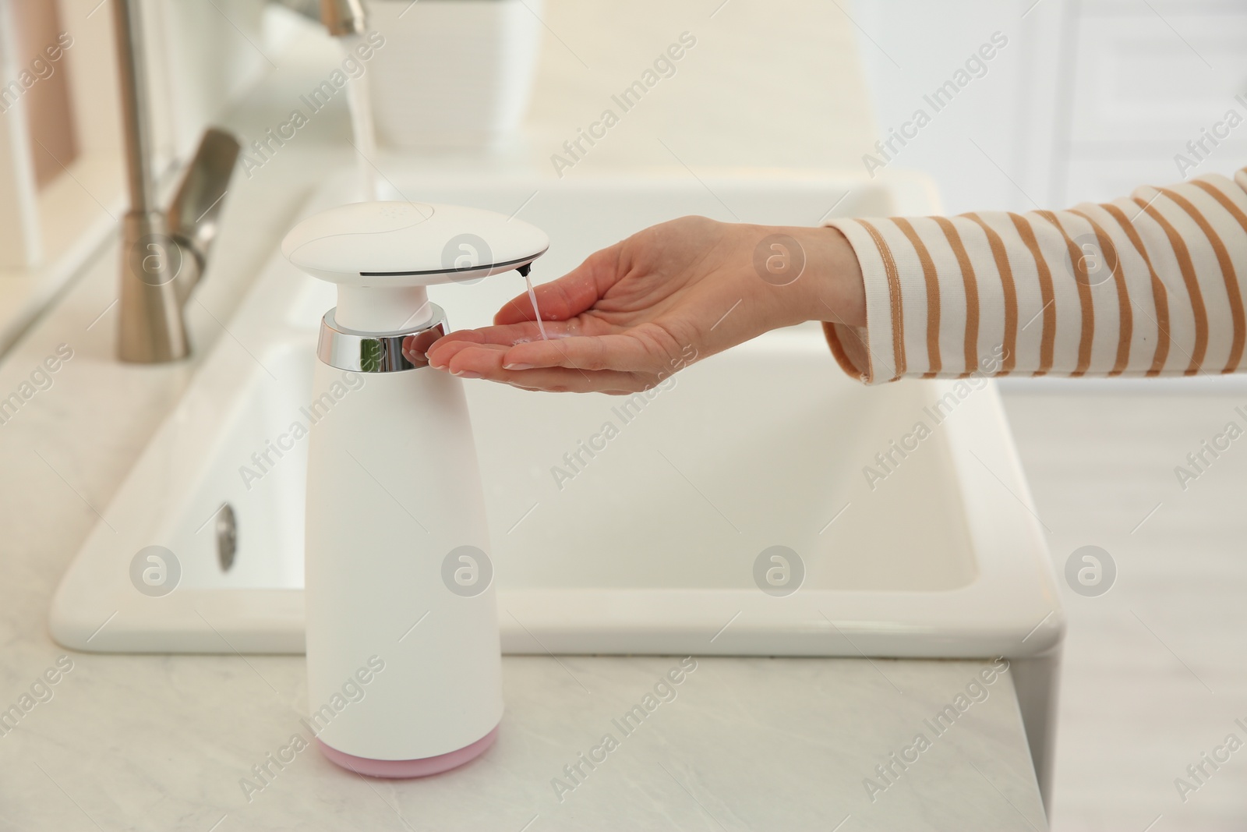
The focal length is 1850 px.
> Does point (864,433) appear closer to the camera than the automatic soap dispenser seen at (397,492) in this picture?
nope
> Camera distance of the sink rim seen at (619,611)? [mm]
approximately 939 millimeters
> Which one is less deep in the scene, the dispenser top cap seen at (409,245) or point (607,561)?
the dispenser top cap seen at (409,245)
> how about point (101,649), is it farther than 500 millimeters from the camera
yep
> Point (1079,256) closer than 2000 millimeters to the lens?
yep
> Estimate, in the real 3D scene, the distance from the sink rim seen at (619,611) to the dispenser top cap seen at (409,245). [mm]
approximately 244 millimeters
